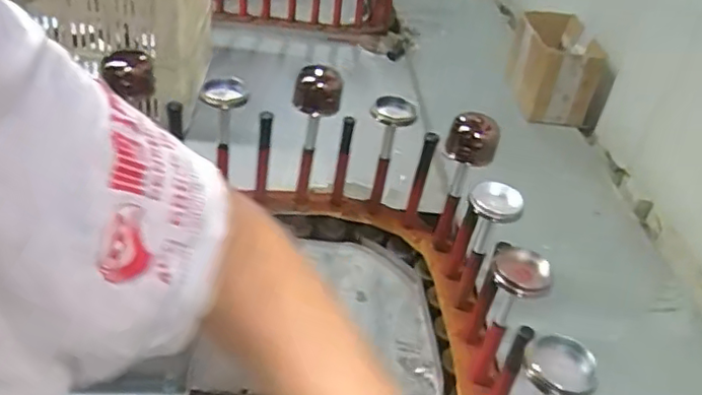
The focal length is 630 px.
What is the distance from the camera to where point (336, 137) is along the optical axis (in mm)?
852

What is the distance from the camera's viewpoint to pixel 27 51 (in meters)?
0.220

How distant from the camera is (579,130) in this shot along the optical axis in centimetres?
121.2

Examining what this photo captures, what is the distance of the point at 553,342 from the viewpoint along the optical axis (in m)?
0.508

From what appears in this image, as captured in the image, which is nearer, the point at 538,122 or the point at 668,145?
the point at 668,145

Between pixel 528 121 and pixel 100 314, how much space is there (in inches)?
43.03

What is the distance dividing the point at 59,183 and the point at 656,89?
105.5 cm

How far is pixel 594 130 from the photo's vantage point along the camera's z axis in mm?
1195

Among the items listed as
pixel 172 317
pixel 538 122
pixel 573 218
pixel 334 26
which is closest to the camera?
pixel 172 317

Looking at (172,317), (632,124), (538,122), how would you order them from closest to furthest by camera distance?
(172,317) → (632,124) → (538,122)

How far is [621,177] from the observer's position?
43.98 inches

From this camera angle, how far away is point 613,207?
0.991 metres

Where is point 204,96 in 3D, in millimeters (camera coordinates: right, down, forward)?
(-172, -118, 742)

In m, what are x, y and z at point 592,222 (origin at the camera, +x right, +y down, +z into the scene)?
(0.385, 0.040, 0.993)

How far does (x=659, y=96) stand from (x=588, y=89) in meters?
0.137

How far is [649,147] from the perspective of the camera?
106.8 centimetres

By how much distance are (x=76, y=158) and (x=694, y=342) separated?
0.815 meters

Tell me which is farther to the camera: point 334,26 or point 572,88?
point 334,26

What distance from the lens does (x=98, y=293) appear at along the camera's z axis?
0.268 metres

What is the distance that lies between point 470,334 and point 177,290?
18.53 inches

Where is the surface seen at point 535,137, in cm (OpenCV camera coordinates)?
(36.9, -12.0, 124.9)

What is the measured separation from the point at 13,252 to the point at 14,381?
4.5cm

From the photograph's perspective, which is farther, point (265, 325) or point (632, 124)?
point (632, 124)
